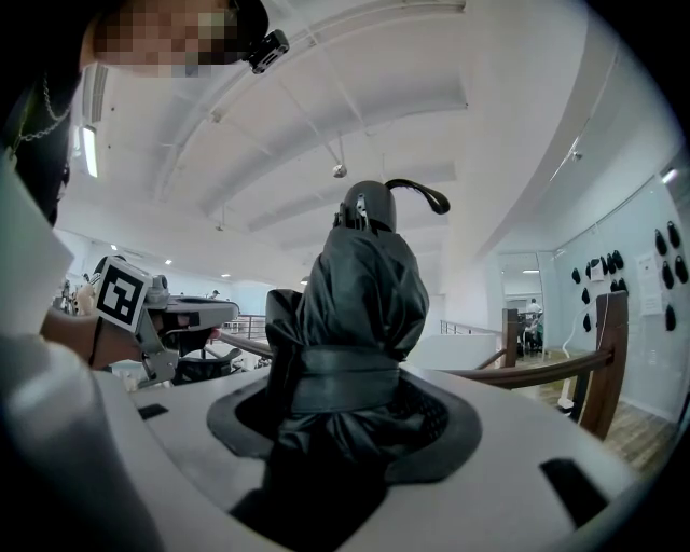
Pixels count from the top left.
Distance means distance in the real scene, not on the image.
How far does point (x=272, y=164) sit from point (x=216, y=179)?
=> 1.25m
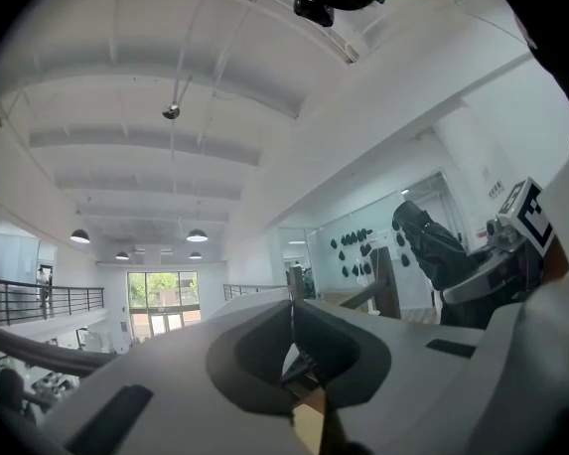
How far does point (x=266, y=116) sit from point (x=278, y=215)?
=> 1.67m
